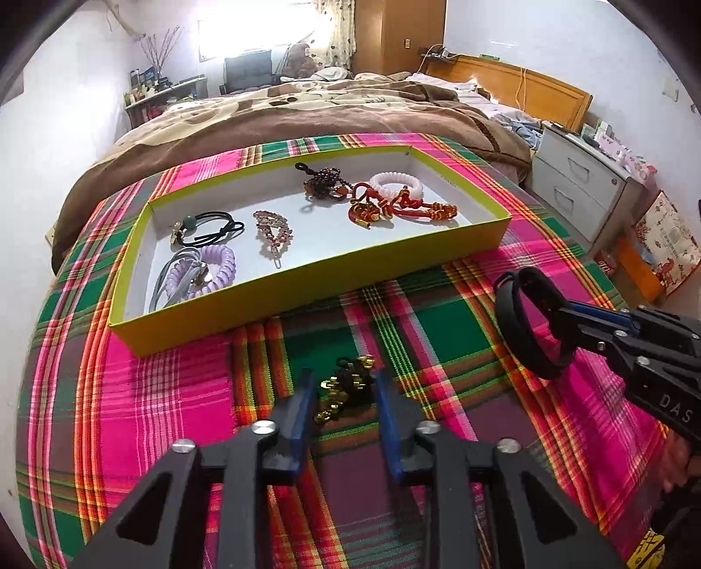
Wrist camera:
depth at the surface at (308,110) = 701 millimetres
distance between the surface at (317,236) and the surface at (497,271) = 137 millimetres
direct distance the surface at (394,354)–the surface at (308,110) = 885 millimetres
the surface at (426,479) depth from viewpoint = 63 millimetres
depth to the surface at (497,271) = 179 millimetres
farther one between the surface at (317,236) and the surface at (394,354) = the surface at (317,236)
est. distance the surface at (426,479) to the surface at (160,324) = 136 millimetres
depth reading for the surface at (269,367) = 131 millimetres
